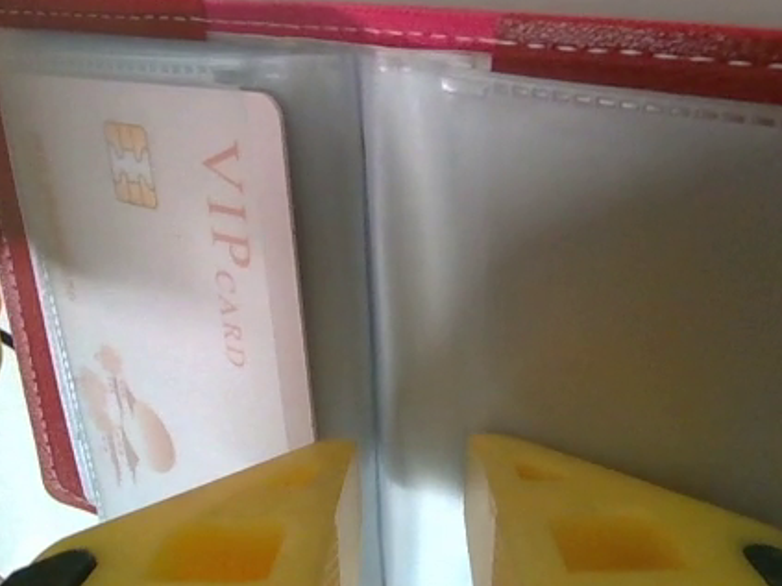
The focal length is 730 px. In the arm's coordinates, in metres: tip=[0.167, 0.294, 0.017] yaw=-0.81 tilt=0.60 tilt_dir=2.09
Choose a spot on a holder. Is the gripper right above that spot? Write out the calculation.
Holder: pixel (697, 50)
Spot straight below the gripper: (425, 464)
Gap right in the image: about 0.028 m
Gap up in the image: about 0.054 m
Image right, in the arm's axes = (cos(yaw), sin(yaw)) = (cos(-0.81), sin(-0.81)) = (0.689, -0.724)
Image up, in the arm's axes = (-sin(yaw), cos(yaw)) = (0.724, 0.689)
Move = gap right * image right + gap up * image up = 0.028 * (0.689, -0.724) + 0.054 * (0.724, 0.689) = (0.058, 0.017) m
New position = tip + move = (0.167, 0.294) + (0.058, 0.017) = (0.225, 0.311) m
Length of the move = sqrt(0.058^2 + 0.017^2) = 0.060 m
Lined up (within 0.02 m)? 0.060 >= 0.02, so no
